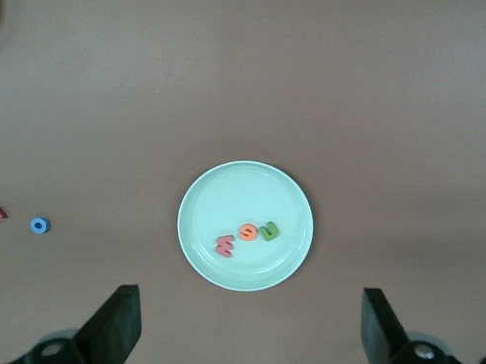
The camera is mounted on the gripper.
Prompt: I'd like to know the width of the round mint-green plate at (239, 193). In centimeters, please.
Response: Probably around 19.7 cm.

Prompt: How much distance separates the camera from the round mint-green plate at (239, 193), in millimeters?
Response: Approximately 567 mm.

